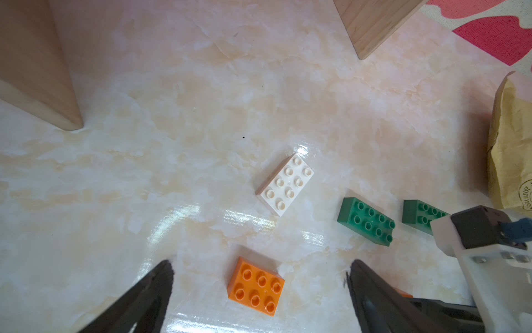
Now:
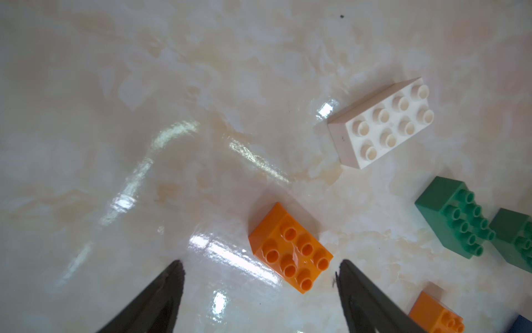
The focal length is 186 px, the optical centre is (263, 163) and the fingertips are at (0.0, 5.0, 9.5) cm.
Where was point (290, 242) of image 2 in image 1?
[250, 280]
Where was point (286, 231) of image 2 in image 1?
[244, 273]
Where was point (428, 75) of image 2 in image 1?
[308, 142]
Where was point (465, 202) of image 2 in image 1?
[360, 210]
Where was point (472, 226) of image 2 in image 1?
[375, 222]
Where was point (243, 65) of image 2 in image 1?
[196, 183]
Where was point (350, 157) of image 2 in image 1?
[273, 211]
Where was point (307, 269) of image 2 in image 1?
[270, 296]
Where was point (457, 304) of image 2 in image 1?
[413, 285]
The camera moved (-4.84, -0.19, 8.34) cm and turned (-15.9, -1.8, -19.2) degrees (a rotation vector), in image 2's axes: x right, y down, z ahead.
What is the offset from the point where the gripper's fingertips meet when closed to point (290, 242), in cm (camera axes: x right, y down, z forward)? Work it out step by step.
In image 1: (250, 280)
Lens distortion: small
With the camera's turn undone = (250, 280) rotated by (15.9, 1.8, 19.2) degrees = (232, 210)
Disparity in x = 232 - 290 = -58 px
Pixels from centre = 232 - 263 = -31 px
Depth = (focal length * move right - pixels from centre * move ahead) / disparity = (186 * (-4.84) - (-31) * 8.34) / (-58) = (-900.24 - (-258.54)) / (-58) = -641.7 / (-58) = 11.1 cm
Right of the camera: about 1.6 cm
Down from the camera: about 4.4 cm
From the fingertips = (right, down, depth) - fingertips = (1.6, 4.4, 11.1) - (0.0, 5.0, 9.5) = (1.6, -0.6, 1.6) cm
Between the fingers? no
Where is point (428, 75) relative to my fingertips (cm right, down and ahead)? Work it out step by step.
In image 1: (308, 142)
Lens distortion: small
With the camera's turn undone = (308, 142) rotated by (15.9, 1.8, 19.2) degrees = (331, 106)
Disparity in x = 331 - 428 = -97 px
Pixels from centre = 331 - 263 = 68 px
Depth = (focal length * move right - pixels from centre * move ahead) / disparity = (186 * (-4.84) - 68 * 8.34) / (-97) = (-900.24 - 567.12) / (-97) = -1467.36 / (-97) = 15.1 cm
Right of the camera: about 13.5 cm
Down from the camera: about -6.7 cm
From the fingertips = (right, down, depth) - fingertips = (13.5, -6.7, 15.1) - (0.0, 5.0, 9.5) = (13.5, -11.7, 5.6) cm
Between the fingers? no
